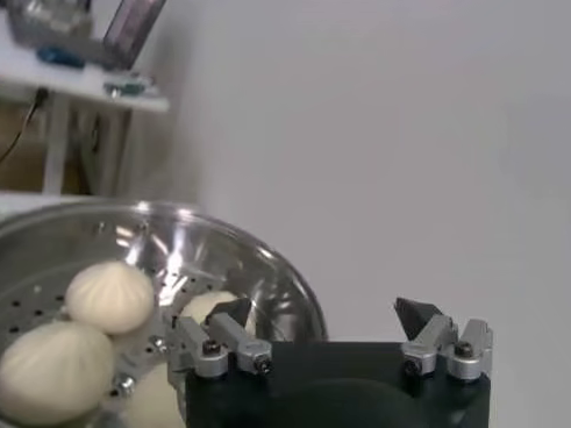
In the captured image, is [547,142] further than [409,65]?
No

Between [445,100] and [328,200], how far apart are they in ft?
0.753

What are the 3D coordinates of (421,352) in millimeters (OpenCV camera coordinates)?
(55, 56, 149)

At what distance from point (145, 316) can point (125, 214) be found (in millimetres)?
123

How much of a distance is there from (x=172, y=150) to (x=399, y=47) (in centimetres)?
81.8

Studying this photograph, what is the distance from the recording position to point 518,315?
367 mm

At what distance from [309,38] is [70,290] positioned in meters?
0.539

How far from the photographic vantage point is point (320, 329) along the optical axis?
0.350 meters

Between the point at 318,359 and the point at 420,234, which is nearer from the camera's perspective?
the point at 318,359

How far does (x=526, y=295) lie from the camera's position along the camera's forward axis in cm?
36.2

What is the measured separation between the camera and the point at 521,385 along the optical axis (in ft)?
1.177

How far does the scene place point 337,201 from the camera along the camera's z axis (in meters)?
0.585

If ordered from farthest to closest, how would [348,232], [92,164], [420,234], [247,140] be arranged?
[92,164], [247,140], [348,232], [420,234]

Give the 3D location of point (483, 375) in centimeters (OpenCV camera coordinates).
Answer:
(7.9, 6.4, 14.6)

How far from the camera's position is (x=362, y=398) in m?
0.127

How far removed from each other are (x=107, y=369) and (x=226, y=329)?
0.183 meters

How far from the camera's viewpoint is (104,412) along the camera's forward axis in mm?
298

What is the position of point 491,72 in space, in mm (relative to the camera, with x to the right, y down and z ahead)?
(225, -154, 401)

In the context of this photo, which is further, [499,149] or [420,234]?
[420,234]

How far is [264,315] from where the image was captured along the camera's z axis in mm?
437

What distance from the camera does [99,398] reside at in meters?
0.291

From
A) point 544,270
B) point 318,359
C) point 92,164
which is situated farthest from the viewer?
point 92,164

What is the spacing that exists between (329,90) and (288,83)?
0.122 m
